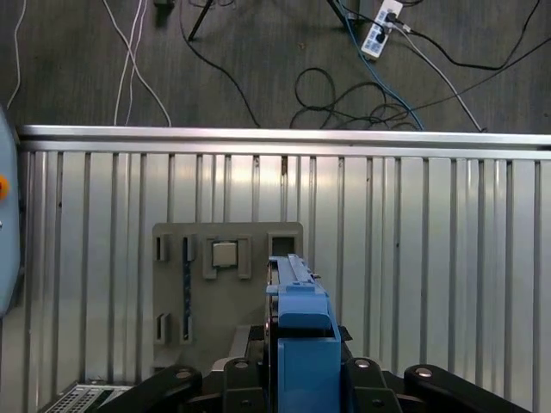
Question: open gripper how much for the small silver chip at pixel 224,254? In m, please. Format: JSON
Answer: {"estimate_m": 0.032}

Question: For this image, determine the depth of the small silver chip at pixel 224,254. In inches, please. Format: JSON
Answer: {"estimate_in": 18.2}

